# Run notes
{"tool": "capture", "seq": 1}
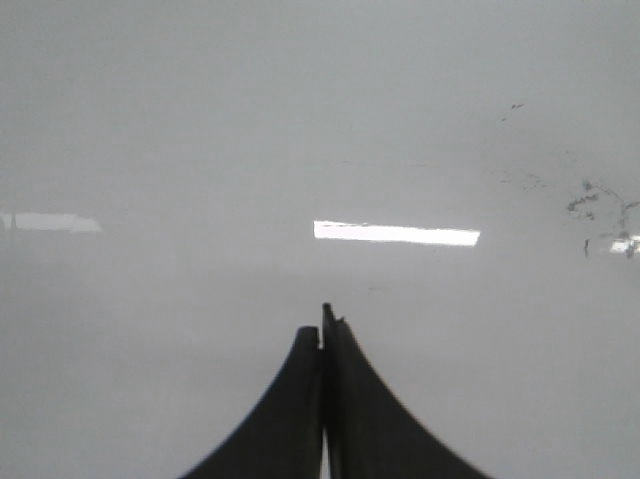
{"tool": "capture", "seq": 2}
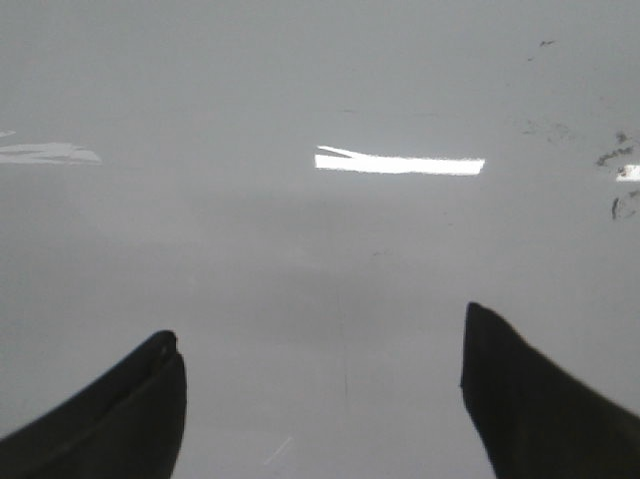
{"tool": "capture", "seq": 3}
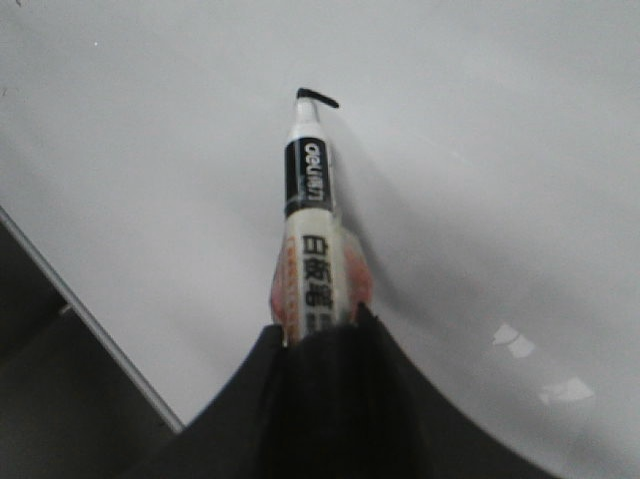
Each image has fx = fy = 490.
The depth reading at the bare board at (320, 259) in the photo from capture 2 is 13.7 inches.
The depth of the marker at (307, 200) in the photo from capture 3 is 5.5 inches.
